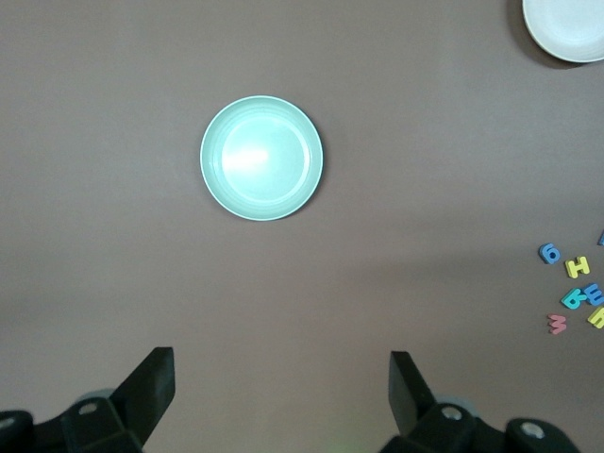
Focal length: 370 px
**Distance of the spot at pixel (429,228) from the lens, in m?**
0.625 m

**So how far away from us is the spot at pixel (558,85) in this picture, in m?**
0.589 m

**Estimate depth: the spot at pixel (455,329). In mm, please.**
648 mm

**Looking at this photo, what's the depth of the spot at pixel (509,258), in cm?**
62.8 cm

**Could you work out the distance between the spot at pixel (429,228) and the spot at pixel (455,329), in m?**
0.189 m

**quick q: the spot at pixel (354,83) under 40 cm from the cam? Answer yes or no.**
no

